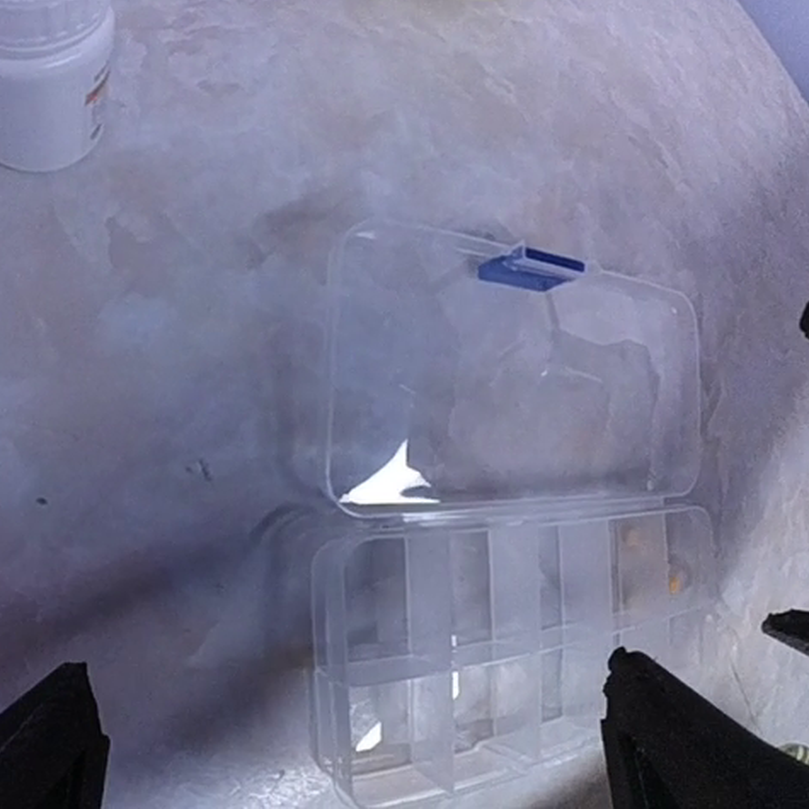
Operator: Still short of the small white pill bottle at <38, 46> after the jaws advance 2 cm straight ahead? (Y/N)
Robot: Y
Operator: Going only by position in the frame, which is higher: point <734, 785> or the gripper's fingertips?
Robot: the gripper's fingertips
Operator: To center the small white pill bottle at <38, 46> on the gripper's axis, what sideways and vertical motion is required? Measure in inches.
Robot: 2.3 left, then 4.2 up
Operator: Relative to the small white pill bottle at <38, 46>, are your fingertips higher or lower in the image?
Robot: lower
